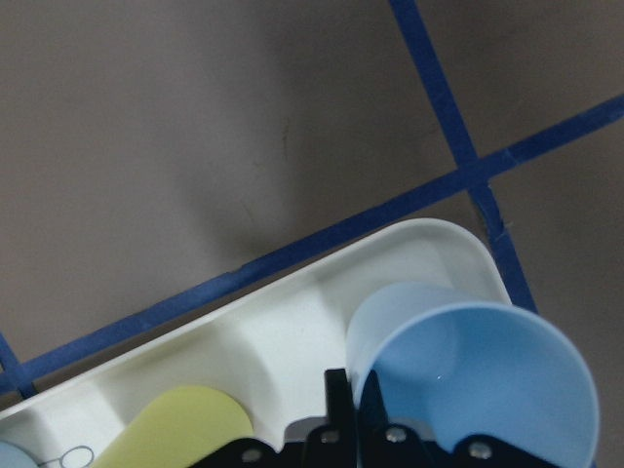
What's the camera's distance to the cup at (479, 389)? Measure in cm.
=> Approx. 18.9 cm.
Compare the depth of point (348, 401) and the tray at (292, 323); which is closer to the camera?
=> Point (348, 401).
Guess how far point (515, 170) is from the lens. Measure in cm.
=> Approx. 20.4 cm.
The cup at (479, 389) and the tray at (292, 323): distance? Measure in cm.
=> Approx. 8.6 cm.
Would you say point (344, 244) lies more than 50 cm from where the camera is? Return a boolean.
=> False
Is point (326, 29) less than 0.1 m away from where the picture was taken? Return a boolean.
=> False
